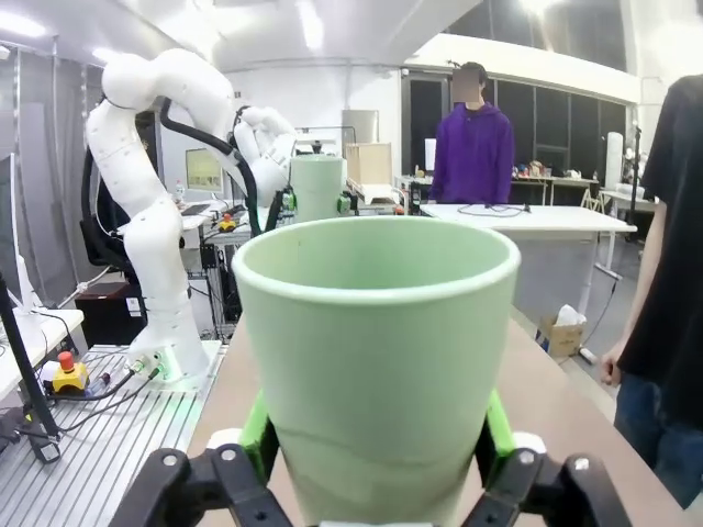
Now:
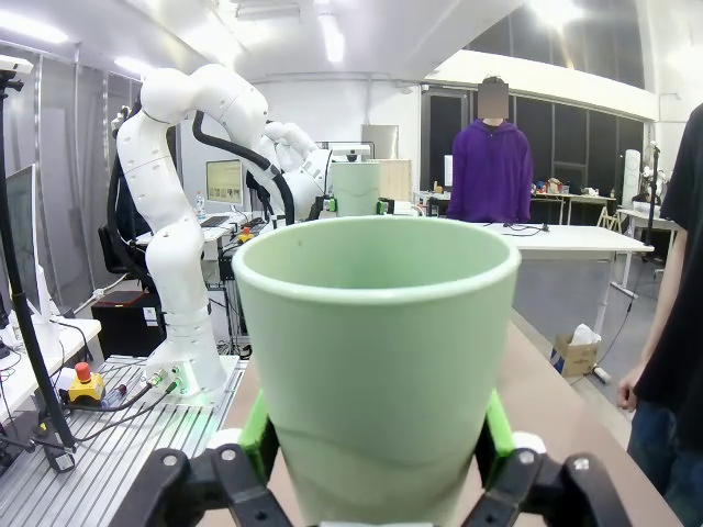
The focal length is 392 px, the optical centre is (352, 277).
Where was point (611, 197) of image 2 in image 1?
[594, 179]
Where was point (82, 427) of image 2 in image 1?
[67, 417]
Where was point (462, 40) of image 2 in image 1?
[442, 23]
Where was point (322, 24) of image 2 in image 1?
[300, 10]
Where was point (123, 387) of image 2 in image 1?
[107, 375]
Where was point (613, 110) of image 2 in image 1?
[595, 93]
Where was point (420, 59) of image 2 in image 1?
[399, 44]
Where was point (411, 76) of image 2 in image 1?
[391, 60]
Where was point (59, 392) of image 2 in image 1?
[44, 383]
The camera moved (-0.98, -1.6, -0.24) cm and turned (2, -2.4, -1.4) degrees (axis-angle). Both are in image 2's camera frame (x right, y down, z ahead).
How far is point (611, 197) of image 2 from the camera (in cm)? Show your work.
Same point in image 1: (594, 179)
Lens distortion: too large to triangulate
Estimated depth ≈ 605.9 cm
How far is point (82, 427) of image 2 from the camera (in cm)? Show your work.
Same point in image 1: (67, 417)
Lens distortion: too large to triangulate
Estimated depth ≈ 68.4 cm
